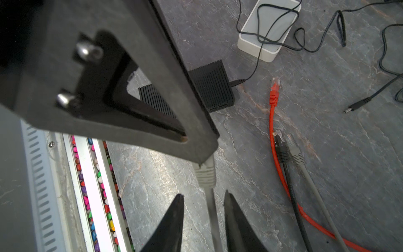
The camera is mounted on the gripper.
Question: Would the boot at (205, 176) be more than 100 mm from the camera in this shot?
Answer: No

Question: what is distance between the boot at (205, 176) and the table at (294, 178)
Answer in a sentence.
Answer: The distance from the boot at (205, 176) to the table at (294, 178) is 188 mm.

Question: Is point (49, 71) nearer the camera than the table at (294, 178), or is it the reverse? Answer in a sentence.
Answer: Of point (49, 71) and the table at (294, 178), nearest the camera position is point (49, 71).

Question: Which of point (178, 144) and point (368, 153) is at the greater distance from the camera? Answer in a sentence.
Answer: Depth comparison of point (178, 144) and point (368, 153): the farther is point (368, 153).

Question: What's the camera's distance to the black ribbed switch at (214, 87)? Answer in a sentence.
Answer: From the lens, the black ribbed switch at (214, 87) is about 216 mm away.

